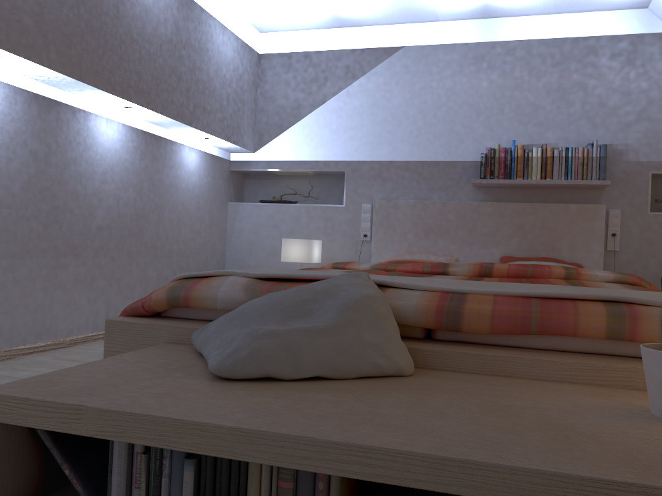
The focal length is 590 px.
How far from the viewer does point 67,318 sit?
128 inches

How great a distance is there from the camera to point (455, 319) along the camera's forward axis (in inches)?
62.1

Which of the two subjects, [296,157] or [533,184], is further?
[296,157]

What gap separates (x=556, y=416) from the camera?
3.65ft

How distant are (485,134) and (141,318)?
3.30 metres

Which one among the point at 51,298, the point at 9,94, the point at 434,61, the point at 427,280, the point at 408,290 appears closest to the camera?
the point at 408,290

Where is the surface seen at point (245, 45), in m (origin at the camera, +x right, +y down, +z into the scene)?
(-0.68, -1.61, 4.70)

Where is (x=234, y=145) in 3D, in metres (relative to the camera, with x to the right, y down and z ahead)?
(-0.76, -0.80, 4.65)

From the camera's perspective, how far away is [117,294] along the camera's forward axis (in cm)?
366

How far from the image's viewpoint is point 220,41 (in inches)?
170

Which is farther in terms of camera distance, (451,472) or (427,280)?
(427,280)

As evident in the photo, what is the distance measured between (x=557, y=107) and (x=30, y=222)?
3523mm

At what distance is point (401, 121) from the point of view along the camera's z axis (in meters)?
4.61

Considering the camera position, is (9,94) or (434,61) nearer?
(9,94)

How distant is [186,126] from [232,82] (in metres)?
0.75

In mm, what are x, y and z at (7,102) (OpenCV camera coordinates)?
(-1525, -687, 2801)

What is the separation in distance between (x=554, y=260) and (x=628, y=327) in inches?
109

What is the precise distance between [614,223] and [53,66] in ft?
11.9

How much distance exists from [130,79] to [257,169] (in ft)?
5.68

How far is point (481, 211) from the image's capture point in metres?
4.33

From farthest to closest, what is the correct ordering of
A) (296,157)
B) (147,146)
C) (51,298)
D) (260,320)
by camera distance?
(296,157)
(147,146)
(51,298)
(260,320)

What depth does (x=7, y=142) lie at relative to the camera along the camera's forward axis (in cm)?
281

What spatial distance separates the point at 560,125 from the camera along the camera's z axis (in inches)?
168
